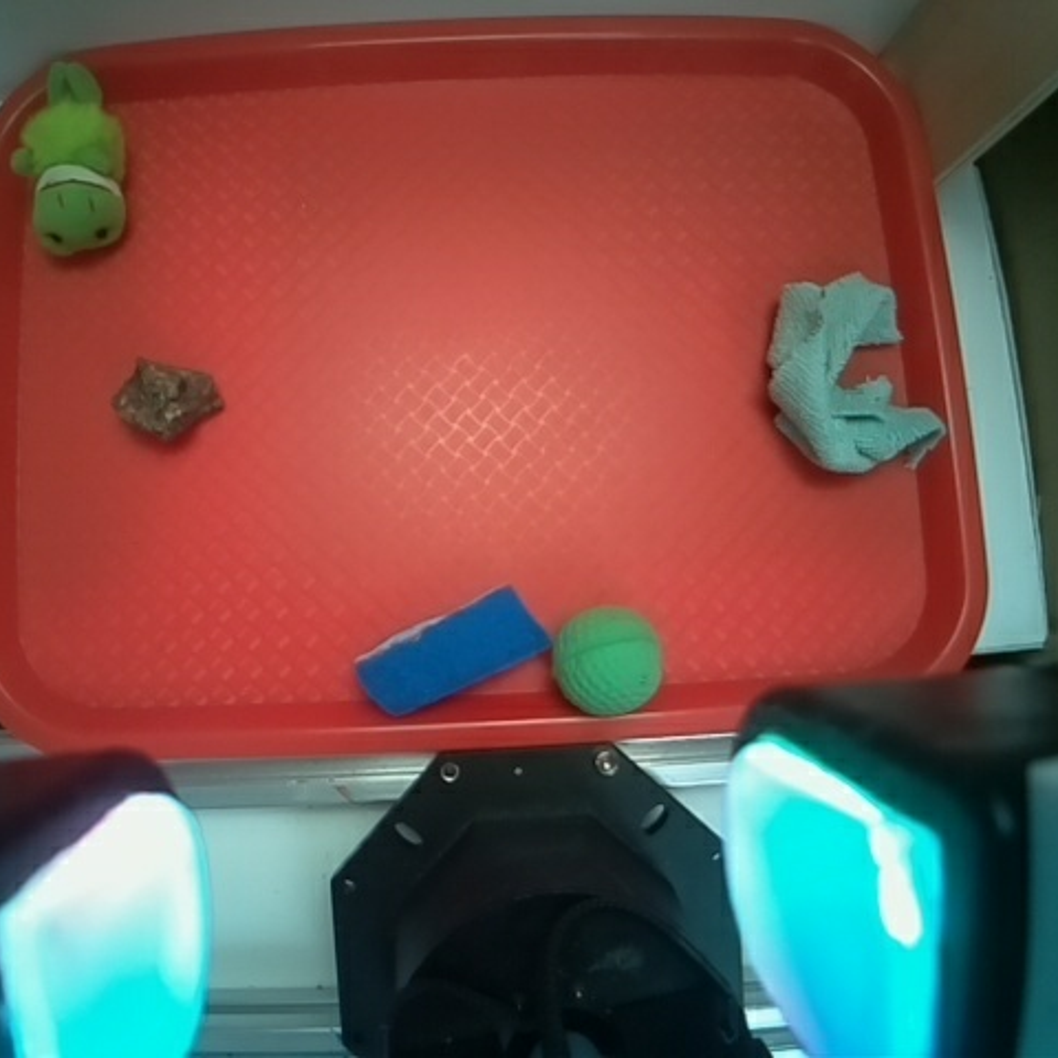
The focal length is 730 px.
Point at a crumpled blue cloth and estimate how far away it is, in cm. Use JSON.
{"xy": [816, 400], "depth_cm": 27.7}
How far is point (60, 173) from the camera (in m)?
0.28
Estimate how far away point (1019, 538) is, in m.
0.30
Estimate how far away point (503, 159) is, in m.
0.31
